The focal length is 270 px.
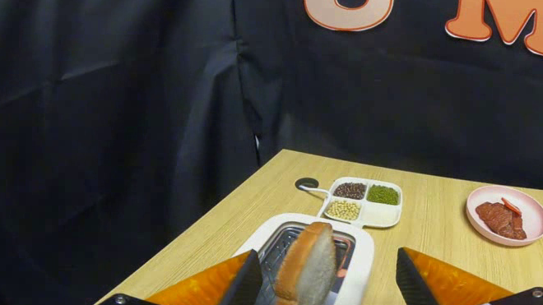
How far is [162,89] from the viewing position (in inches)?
30.20

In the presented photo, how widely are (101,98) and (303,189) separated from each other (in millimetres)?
612

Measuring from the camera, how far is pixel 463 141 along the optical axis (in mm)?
613

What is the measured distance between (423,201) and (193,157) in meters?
0.72

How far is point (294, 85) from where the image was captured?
908 millimetres

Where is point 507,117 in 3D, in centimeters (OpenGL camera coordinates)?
(60.1, 10.4, -49.6)

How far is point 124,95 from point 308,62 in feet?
1.93

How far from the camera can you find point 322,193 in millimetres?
579

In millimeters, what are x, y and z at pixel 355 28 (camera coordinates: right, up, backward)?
(221, 408, -665)

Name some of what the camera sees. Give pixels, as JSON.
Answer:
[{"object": "bread slice", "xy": [305, 277]}]

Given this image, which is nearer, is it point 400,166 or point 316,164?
point 316,164

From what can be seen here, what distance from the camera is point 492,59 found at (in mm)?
459

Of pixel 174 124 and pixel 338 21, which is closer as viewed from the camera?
pixel 338 21

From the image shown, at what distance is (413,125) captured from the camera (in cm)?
69.5

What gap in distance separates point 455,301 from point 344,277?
0.14 metres

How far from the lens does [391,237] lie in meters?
0.43

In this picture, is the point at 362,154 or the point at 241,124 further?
the point at 241,124

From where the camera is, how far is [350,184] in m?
0.57
